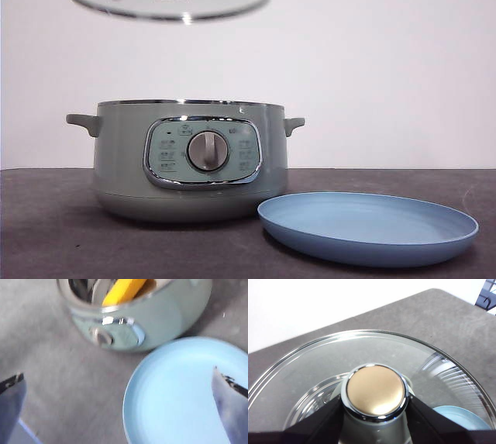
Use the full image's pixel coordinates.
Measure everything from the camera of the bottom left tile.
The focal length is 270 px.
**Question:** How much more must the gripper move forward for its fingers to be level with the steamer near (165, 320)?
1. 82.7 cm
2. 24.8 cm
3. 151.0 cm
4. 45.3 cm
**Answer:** 2. 24.8 cm

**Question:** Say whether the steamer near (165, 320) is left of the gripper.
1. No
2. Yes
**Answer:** 1. No

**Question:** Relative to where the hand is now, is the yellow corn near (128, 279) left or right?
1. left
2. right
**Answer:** 2. right

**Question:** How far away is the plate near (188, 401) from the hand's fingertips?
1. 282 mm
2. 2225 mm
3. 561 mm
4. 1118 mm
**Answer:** 1. 282 mm

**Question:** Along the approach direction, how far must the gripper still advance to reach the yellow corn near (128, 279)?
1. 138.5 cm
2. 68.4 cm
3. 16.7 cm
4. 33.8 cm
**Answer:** 4. 33.8 cm

